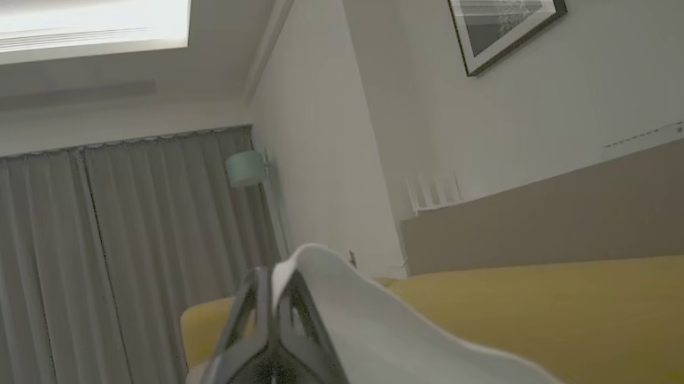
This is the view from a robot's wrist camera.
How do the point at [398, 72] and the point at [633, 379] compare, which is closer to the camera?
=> the point at [633, 379]
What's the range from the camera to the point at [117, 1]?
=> 220 centimetres
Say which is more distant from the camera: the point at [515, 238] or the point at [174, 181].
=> the point at [174, 181]
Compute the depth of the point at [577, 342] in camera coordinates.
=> 78 centimetres
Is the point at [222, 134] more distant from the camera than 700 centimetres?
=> no
